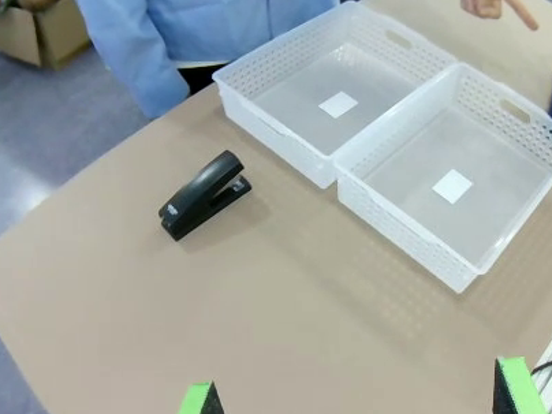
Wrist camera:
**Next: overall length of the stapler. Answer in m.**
0.119 m, roughly.

